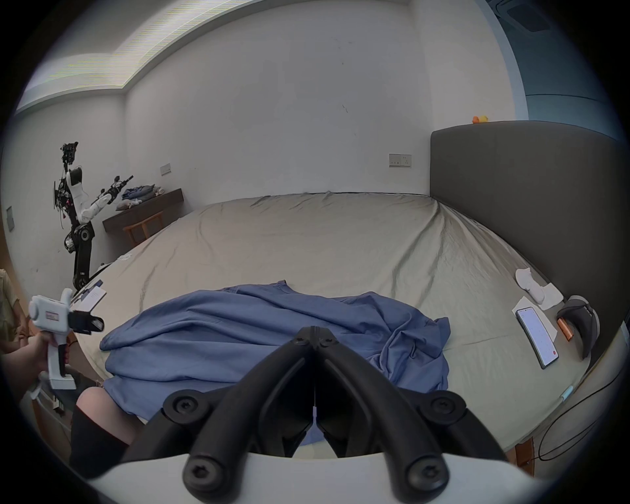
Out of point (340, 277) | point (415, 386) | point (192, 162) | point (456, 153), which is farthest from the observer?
point (192, 162)

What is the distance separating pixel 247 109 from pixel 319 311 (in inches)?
61.28

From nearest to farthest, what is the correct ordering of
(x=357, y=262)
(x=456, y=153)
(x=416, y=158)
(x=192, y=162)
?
(x=357, y=262) < (x=456, y=153) < (x=416, y=158) < (x=192, y=162)

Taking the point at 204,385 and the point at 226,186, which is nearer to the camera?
the point at 204,385

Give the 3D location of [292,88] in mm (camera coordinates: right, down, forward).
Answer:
(-166, -1211, 1018)

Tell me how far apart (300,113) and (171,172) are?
1.412 metres

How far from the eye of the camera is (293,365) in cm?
7.3

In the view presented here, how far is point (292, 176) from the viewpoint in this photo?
53.66 inches

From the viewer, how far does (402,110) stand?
1001 millimetres

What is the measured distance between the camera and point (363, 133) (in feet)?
3.739

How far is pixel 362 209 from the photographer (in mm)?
940

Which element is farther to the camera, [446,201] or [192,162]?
[192,162]

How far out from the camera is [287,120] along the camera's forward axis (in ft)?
3.777

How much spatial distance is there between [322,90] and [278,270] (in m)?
1.328

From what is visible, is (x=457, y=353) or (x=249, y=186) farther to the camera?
(x=249, y=186)

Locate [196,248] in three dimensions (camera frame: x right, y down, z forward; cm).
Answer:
(-50.1, -1.7, 68.9)

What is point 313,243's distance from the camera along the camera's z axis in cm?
62.3

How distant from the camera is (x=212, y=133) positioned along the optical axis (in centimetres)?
122.3

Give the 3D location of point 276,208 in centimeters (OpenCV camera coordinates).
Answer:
(-23.5, -26.7, 109.6)

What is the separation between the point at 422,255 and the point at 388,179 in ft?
3.250

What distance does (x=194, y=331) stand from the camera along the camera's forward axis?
285 mm

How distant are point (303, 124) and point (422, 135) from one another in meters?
0.897

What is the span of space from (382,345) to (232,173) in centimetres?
161.3
